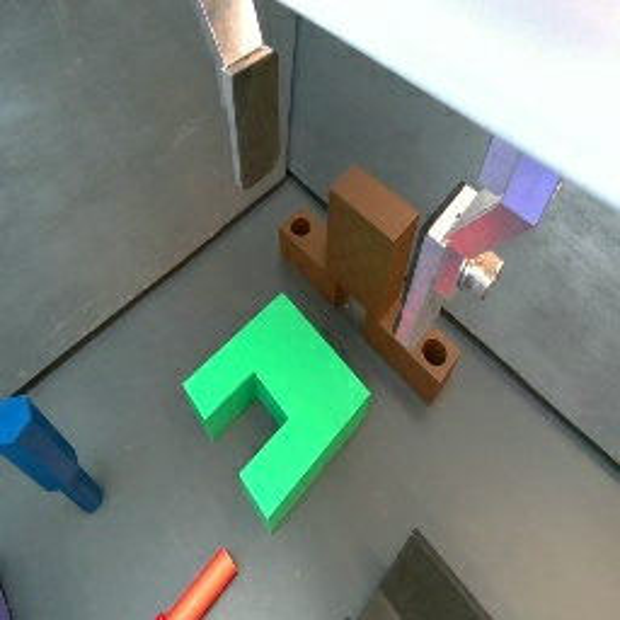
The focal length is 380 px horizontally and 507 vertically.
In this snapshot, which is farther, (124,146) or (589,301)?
(124,146)

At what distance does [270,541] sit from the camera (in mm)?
261

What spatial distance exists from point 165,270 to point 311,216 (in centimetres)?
14.4

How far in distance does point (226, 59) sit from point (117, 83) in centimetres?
23.1

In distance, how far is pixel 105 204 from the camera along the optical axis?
12.89 inches

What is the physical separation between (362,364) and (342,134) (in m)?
0.188

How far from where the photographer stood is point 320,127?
0.410m

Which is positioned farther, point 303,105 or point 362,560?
point 303,105

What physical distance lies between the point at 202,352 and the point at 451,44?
0.294m

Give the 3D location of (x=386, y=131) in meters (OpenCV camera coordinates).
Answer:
(0.082, -0.133, 0.371)

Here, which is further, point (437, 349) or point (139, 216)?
point (139, 216)

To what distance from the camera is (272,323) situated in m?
0.310

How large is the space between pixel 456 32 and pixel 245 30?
4.18 inches

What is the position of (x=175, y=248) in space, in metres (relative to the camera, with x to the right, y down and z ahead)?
(-0.123, -0.047, 0.366)

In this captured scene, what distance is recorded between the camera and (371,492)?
27.7 centimetres

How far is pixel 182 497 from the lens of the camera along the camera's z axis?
0.274m

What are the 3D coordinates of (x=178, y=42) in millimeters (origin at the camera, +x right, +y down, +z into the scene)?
(-116, -188, 349)

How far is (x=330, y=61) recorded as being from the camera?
40.3 centimetres

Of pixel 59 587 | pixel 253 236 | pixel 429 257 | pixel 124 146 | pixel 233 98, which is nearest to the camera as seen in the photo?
pixel 429 257

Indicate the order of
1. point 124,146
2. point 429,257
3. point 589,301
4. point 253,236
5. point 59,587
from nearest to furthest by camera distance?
point 429,257 < point 59,587 < point 589,301 < point 124,146 < point 253,236

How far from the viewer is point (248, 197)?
0.407 meters

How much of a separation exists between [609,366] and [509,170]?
0.267 metres

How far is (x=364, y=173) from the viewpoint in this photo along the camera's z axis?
0.282m
